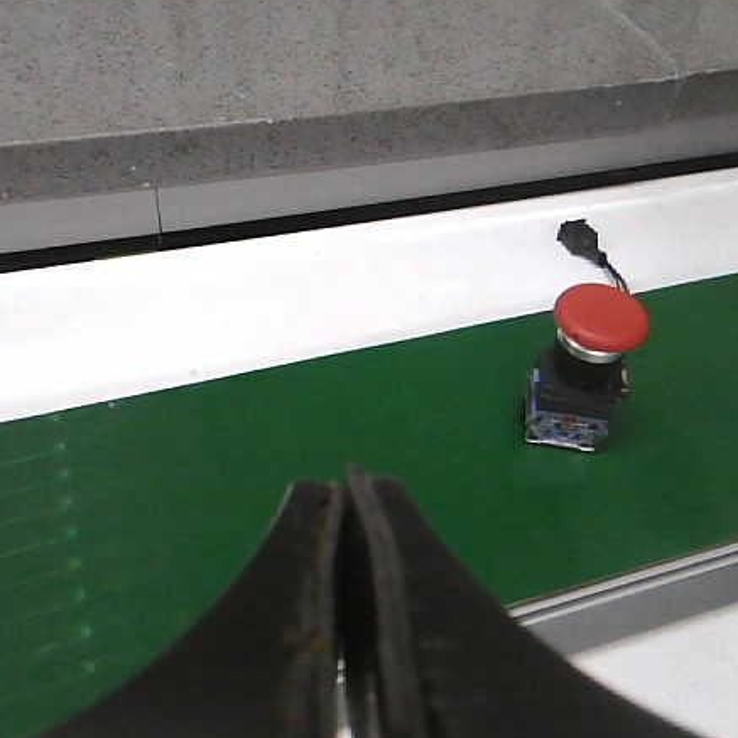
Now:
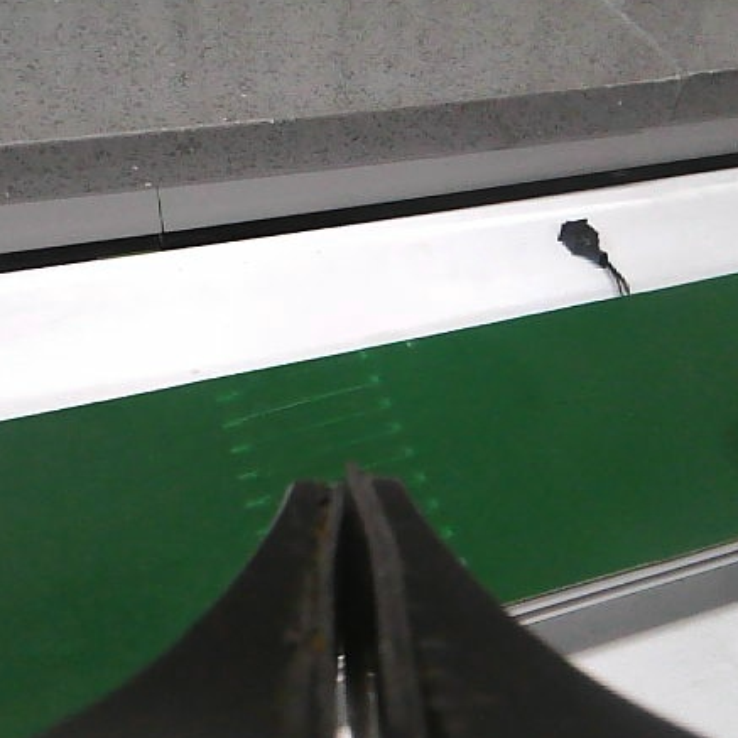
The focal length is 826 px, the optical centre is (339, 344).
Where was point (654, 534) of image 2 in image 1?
[654, 534]
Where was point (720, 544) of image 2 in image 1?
[720, 544]
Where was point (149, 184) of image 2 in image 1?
[147, 184]
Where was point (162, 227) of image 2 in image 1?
[161, 227]
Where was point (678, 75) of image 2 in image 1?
[676, 74]
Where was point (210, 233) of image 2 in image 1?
[209, 233]
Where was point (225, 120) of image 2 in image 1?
[223, 120]
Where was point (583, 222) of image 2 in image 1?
[582, 222]
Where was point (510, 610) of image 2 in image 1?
[513, 611]
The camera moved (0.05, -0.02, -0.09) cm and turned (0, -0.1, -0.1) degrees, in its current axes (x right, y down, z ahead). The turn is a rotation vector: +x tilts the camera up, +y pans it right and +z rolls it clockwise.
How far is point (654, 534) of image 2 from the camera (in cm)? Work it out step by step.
In image 1: (654, 534)
Lens distortion: small
Corrected for the turn = (654, 534) rotated by (0, 0.1, 0.1) degrees = (655, 535)
Disparity in x = 655 - 654 = 1 px, too small to triangulate
Estimated depth ~ 35.4 cm
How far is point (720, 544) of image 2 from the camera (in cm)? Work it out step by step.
In image 1: (720, 544)
Lens distortion: small
Corrected for the turn = (720, 544) rotated by (0, 0.1, 0.1) degrees = (721, 545)
Disparity in x = 721 - 720 = 1 px, too small to triangulate
Estimated depth ~ 35.2 cm
